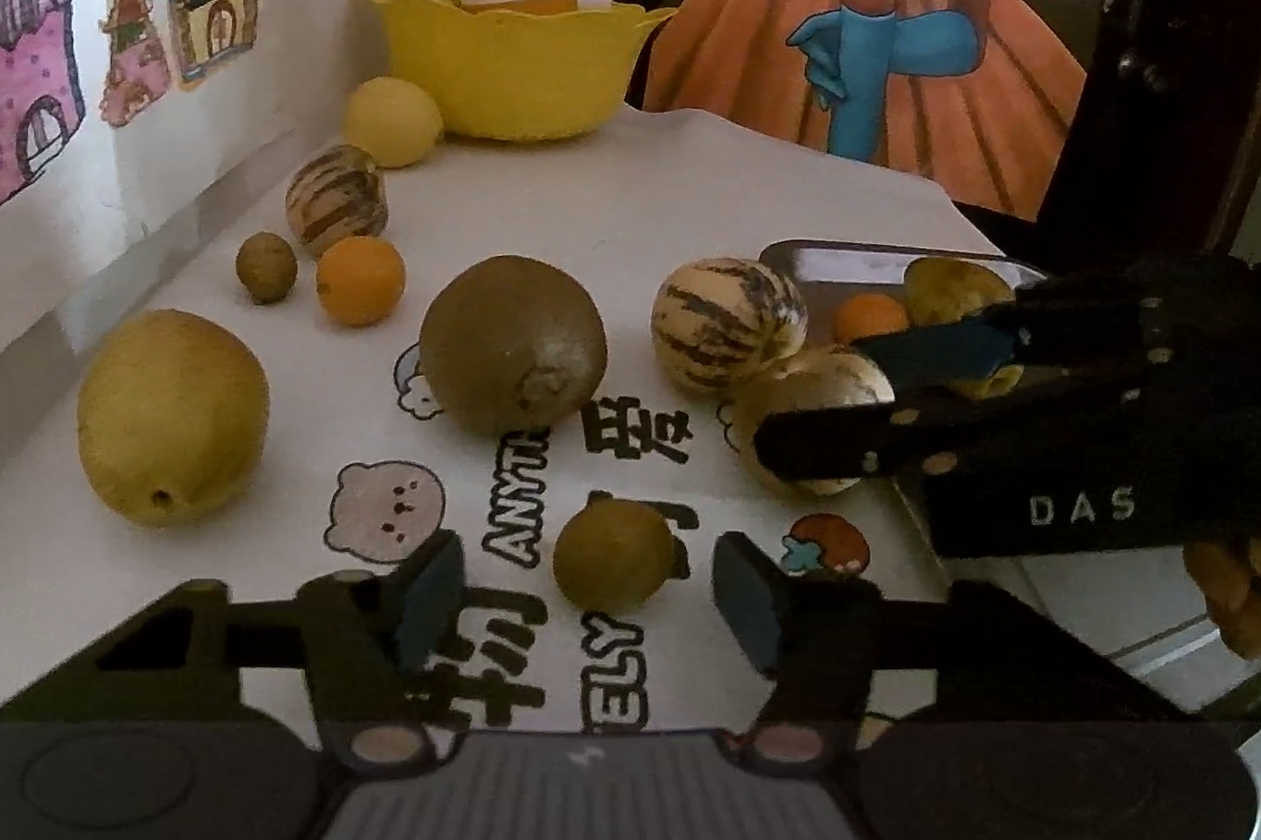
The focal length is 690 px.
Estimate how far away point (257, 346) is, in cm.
23.3
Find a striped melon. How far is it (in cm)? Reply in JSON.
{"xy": [728, 316], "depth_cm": 21.3}
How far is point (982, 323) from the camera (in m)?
0.185
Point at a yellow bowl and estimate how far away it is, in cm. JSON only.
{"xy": [517, 78], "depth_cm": 39.2}
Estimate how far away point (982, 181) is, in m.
0.803
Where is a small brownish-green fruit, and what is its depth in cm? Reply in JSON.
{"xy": [265, 257], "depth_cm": 24.8}
